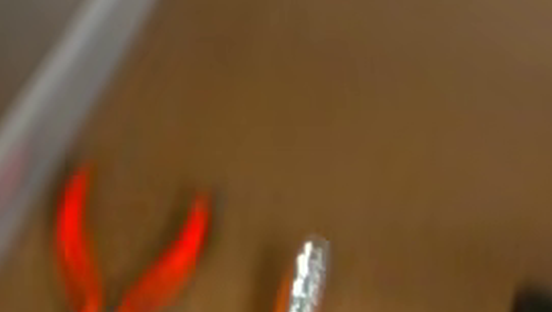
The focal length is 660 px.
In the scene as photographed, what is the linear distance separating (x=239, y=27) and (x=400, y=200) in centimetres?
13.9

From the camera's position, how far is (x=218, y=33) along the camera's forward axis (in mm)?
396

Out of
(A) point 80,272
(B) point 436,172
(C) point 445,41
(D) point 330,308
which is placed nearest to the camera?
(A) point 80,272

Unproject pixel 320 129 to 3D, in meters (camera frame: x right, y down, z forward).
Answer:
(0.024, -0.015, 0.376)

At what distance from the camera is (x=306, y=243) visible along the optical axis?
1.115 ft

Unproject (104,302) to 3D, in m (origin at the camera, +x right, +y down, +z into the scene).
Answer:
(-0.079, 0.067, 0.303)

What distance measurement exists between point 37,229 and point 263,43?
172 mm

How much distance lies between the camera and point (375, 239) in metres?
0.349

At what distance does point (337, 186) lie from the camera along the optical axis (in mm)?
360

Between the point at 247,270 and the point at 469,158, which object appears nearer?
the point at 247,270

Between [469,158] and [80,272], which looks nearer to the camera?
[80,272]

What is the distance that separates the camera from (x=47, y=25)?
37.3 cm

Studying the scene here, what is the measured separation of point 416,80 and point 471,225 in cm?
9.4

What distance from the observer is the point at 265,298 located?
0.321 meters

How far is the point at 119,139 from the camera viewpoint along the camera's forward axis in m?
0.347

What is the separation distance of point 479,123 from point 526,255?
8.0 centimetres

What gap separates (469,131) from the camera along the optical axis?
0.397 metres

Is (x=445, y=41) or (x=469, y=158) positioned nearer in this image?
(x=469, y=158)

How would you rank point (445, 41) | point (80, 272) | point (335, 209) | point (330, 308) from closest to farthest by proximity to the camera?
point (80, 272) < point (330, 308) < point (335, 209) < point (445, 41)

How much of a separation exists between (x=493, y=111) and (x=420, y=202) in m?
0.085

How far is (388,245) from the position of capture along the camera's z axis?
349mm

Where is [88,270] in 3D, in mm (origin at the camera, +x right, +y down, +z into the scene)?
(-87, 53, 305)

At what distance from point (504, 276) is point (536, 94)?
126 mm
